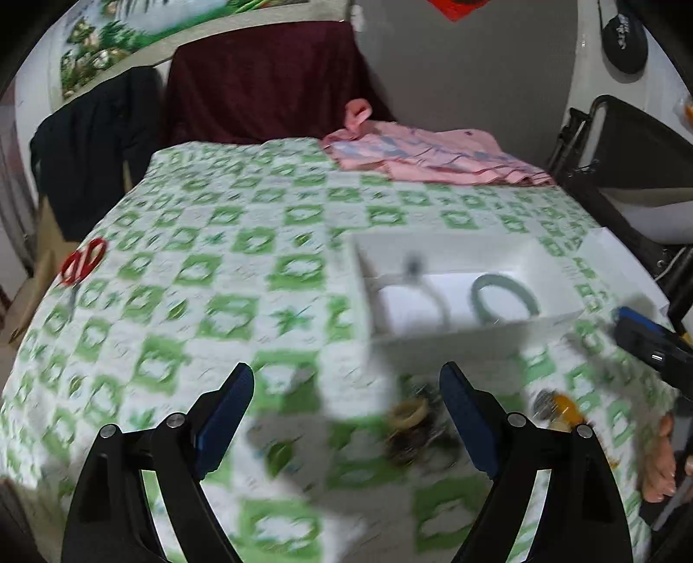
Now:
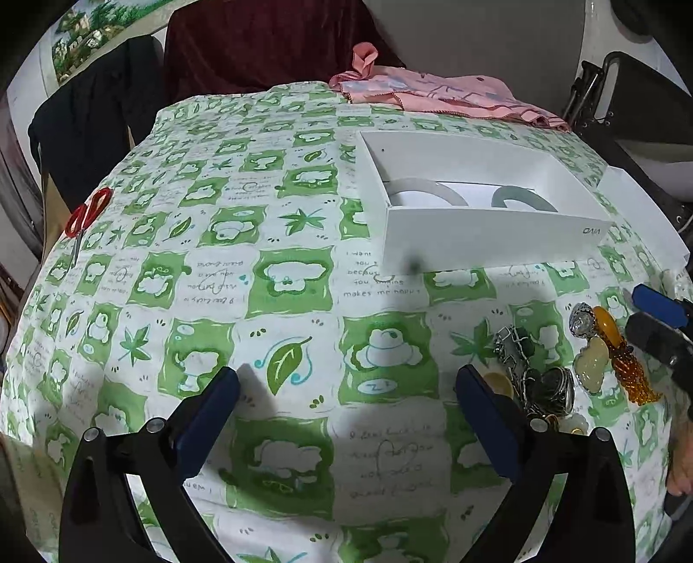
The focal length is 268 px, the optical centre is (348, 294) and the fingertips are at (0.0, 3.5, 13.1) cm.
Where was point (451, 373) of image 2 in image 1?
[419, 463]
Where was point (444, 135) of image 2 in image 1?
[427, 233]
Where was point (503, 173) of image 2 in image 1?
[485, 256]
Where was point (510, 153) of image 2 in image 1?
[491, 242]
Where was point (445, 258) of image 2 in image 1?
[418, 366]
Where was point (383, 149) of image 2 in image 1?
[369, 247]
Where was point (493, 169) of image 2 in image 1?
[475, 255]
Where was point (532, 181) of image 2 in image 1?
[512, 261]
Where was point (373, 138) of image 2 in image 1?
[360, 238]
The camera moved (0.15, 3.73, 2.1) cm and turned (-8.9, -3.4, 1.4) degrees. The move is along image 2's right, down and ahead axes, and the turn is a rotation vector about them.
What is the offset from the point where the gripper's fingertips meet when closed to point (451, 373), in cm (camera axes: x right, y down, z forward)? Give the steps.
In image 1: (419, 463)
Lens distortion: too large to triangulate
Depth by eye ~ 11.2 cm
Right of the camera ~ 4.7 cm
Down from the camera ~ 3.6 cm
From the fingertips = (right, down, depth) - fingertips = (4.7, 3.6, 11.2) - (0.0, 3.5, 13.1) = (4.7, 0.1, -1.9) cm
Would the fingertips close on that exact spot? maybe
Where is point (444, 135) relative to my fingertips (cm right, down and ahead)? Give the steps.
In image 1: (427, 233)
Lens distortion: too large to triangulate
Depth by eye ~ 16.2 cm
Right of the camera ~ 7.1 cm
Down from the camera ~ -11.7 cm
From the fingertips = (right, down, depth) - fingertips = (7.1, -11.7, 16.2) - (0.0, 3.5, 13.1) = (7.1, -15.2, 3.1) cm
Would the fingertips close on that exact spot? no
